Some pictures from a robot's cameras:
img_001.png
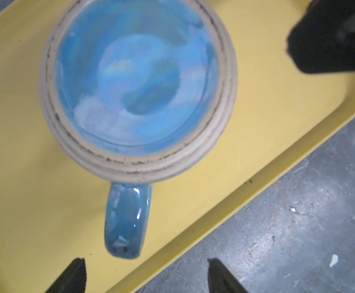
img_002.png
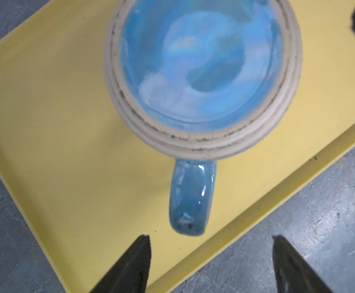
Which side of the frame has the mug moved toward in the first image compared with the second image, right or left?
left
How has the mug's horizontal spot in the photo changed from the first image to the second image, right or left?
right
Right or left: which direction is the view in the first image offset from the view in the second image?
right
